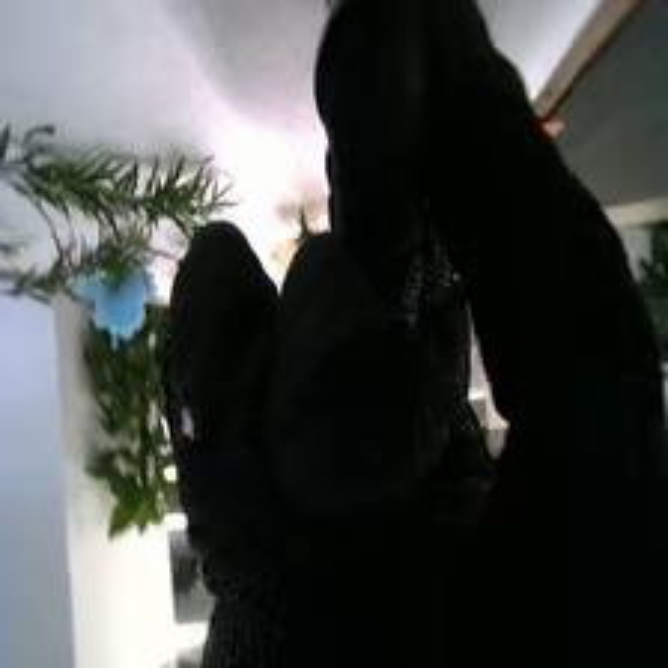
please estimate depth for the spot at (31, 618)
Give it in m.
2.14 meters

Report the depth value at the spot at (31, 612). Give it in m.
2.14 meters

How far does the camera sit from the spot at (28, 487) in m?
2.14 meters

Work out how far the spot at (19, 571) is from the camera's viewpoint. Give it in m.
2.13 meters

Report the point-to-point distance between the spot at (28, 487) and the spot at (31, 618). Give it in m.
0.47 meters

